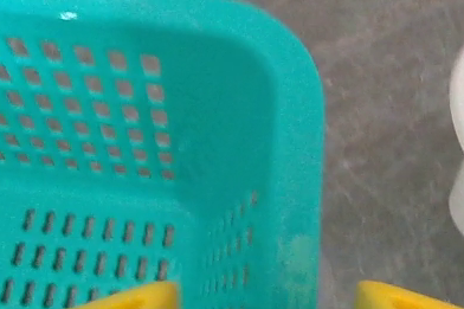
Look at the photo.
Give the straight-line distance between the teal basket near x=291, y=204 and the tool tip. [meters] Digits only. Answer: 0.03
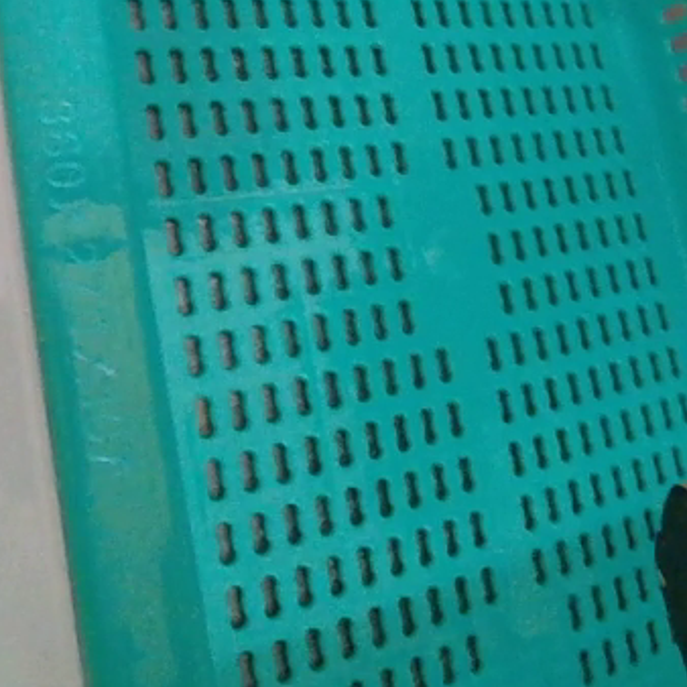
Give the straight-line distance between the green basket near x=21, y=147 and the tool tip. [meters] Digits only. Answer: 0.05
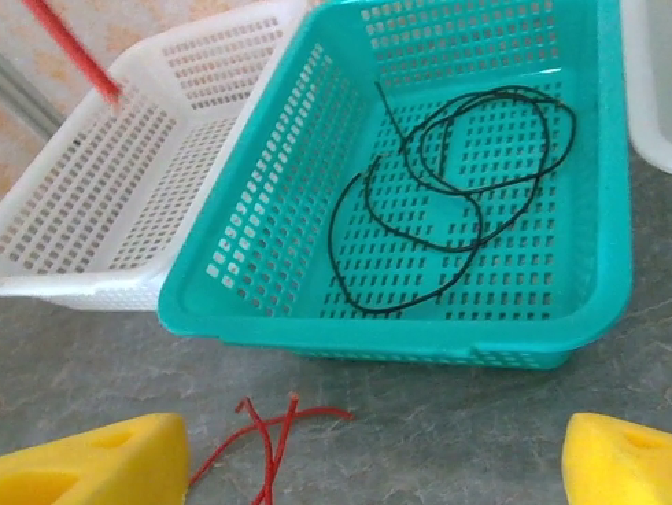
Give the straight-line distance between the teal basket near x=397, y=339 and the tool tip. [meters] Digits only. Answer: 0.15
